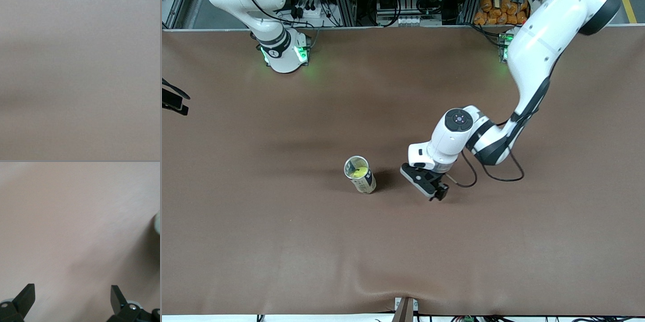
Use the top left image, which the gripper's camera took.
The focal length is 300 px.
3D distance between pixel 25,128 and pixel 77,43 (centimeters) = 20.6
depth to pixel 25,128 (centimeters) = 62.0
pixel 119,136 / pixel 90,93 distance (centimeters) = 11.5
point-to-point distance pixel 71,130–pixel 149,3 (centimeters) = 29.1
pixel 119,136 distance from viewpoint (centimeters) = 64.1
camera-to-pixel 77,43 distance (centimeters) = 58.3
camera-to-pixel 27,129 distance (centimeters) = 62.1
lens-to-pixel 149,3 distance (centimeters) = 57.4
